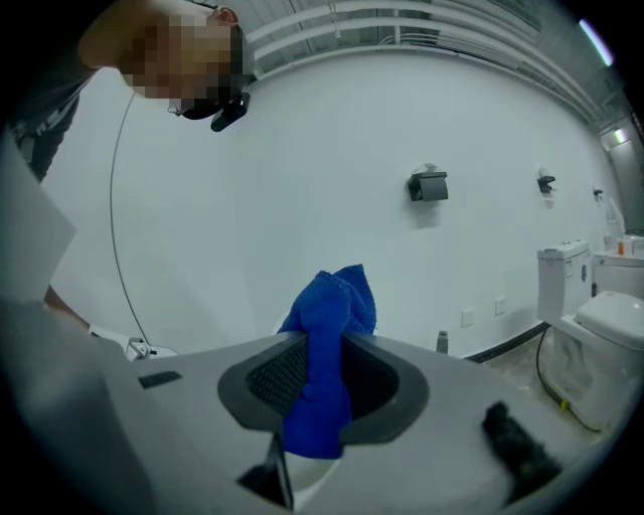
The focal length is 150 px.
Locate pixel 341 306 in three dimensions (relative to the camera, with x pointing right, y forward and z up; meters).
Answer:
(0.012, 0.104, -0.037)

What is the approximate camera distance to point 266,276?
2.860 feet

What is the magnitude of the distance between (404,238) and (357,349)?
0.736m

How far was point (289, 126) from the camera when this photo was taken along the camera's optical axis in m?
0.833

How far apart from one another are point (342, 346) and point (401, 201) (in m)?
0.785

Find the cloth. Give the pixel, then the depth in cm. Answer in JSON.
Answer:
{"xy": [326, 322], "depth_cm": 9.9}

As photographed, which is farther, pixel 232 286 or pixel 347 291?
pixel 232 286

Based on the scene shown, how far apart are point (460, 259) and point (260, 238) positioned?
3.696ft

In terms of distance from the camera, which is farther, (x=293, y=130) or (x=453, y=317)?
(x=293, y=130)

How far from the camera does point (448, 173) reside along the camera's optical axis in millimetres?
631

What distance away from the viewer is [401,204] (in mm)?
699

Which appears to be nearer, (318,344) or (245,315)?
(318,344)

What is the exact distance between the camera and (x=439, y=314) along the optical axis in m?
0.658

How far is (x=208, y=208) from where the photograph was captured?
2.326ft

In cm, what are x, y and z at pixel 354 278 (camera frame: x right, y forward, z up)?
(2.4, 12.0, -1.9)

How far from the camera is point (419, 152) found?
0.663 meters

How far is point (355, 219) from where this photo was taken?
2.472 ft

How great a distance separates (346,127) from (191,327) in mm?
1360
